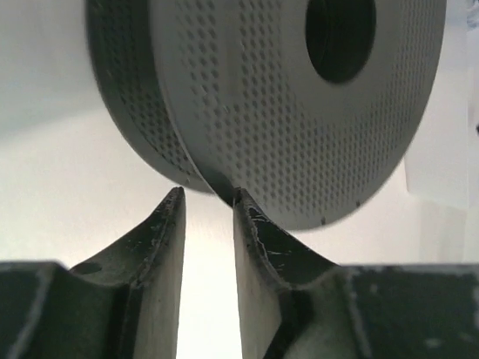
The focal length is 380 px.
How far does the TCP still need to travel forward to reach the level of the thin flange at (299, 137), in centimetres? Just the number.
3
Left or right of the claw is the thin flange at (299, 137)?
right
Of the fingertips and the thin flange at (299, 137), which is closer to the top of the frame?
the thin flange at (299, 137)
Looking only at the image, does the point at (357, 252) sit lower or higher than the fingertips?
lower
